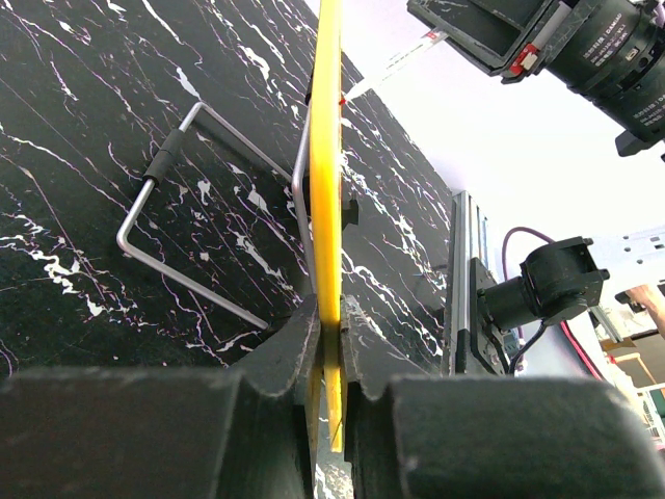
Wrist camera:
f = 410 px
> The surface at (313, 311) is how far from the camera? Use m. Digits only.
0.125
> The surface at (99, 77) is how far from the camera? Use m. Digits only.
0.260
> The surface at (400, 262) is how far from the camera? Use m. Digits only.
0.459
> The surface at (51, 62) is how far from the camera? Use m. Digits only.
0.238
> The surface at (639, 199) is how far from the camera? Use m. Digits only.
0.747
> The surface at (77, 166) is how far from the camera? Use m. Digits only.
0.222
